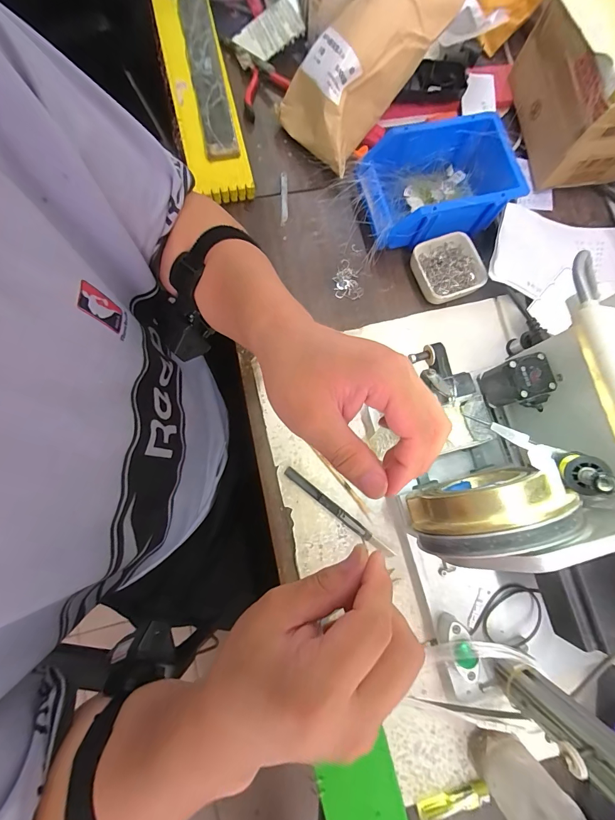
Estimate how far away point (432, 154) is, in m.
0.422
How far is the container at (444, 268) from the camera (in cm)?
46.2
